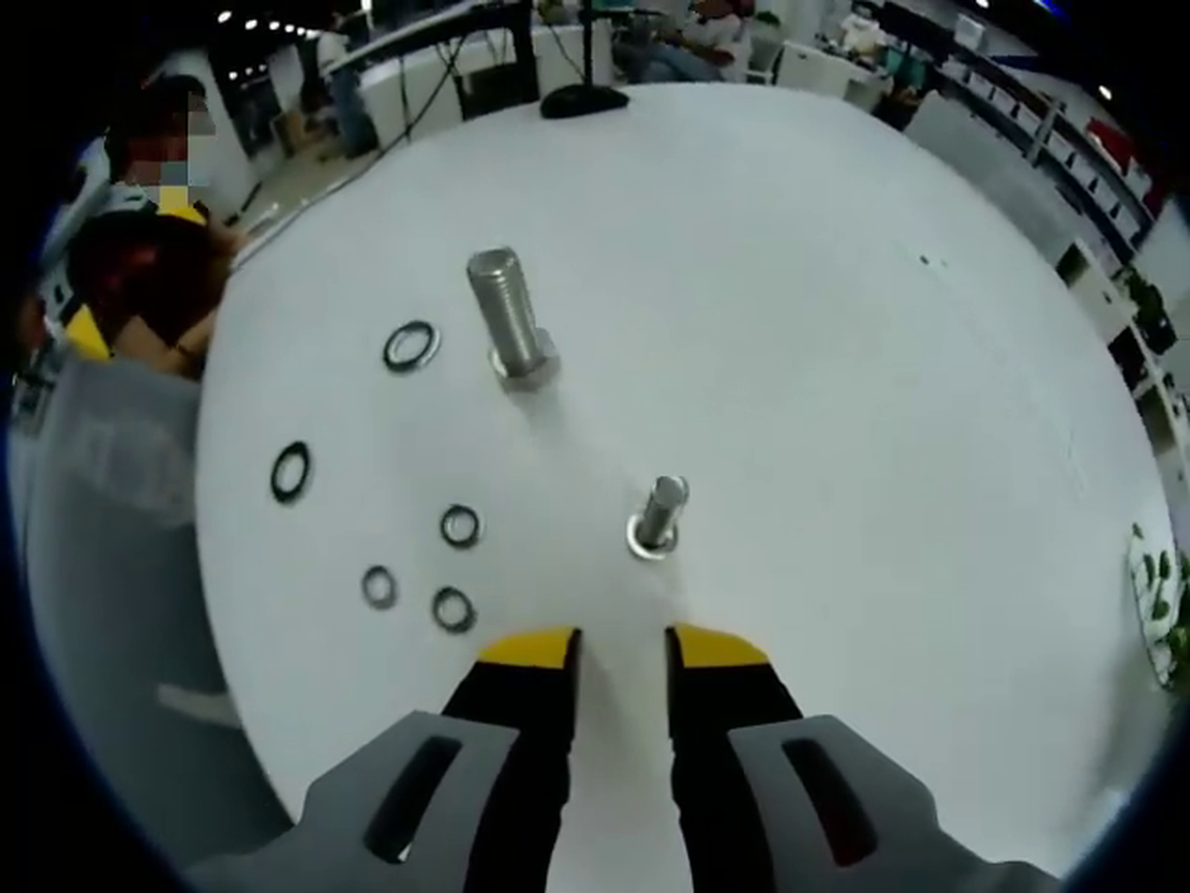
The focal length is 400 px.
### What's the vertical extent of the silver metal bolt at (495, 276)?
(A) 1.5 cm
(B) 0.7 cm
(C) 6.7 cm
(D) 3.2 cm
C

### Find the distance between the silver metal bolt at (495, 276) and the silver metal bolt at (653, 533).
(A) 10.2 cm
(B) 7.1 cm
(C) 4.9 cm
A

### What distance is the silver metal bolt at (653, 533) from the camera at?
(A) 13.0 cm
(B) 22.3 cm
A

